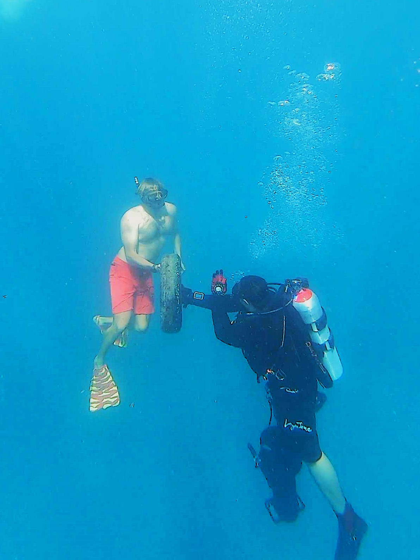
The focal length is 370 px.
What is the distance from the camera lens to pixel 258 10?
945 centimetres

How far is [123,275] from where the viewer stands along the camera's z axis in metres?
5.37

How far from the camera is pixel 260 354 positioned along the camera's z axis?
317cm

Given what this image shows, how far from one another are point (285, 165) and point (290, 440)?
9042 millimetres

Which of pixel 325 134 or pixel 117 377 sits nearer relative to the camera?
pixel 117 377

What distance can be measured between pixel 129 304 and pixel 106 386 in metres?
1.57

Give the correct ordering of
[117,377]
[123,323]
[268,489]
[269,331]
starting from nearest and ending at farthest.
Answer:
[269,331] < [123,323] < [268,489] < [117,377]

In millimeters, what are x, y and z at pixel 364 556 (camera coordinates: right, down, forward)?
(2953, 5296, 7121)

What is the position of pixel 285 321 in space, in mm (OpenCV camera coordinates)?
(612, 337, 3023)

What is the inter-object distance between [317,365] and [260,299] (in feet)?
3.14

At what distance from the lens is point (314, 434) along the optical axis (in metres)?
3.74

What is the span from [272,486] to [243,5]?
34.3 feet

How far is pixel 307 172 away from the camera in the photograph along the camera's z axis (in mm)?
10602

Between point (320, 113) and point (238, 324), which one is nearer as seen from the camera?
point (238, 324)

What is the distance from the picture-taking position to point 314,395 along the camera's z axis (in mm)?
3598

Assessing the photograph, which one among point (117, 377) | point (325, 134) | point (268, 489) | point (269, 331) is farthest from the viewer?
point (325, 134)

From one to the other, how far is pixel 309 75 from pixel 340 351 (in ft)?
24.3

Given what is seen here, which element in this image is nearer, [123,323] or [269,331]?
[269,331]

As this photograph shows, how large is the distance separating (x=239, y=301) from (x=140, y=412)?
242 inches

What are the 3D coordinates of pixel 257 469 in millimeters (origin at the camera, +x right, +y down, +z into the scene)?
(933, 3756, 7371)

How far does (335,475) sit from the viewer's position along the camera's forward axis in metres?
3.81

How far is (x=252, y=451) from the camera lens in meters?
4.74

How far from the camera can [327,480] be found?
3719 mm
